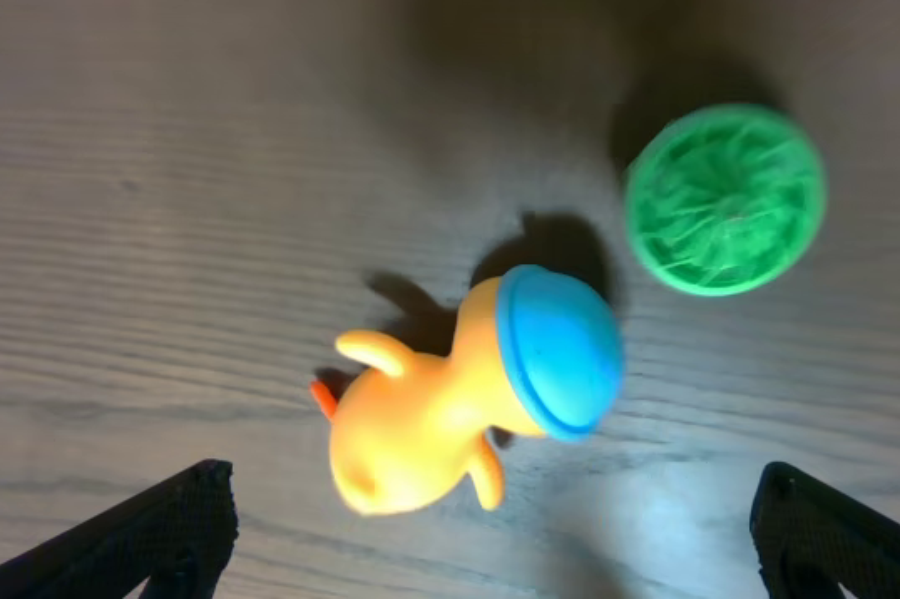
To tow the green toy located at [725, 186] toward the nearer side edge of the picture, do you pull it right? Yes
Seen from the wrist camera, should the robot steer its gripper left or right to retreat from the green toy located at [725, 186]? Left
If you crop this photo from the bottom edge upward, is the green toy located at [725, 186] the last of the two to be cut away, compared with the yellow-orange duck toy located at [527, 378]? Yes
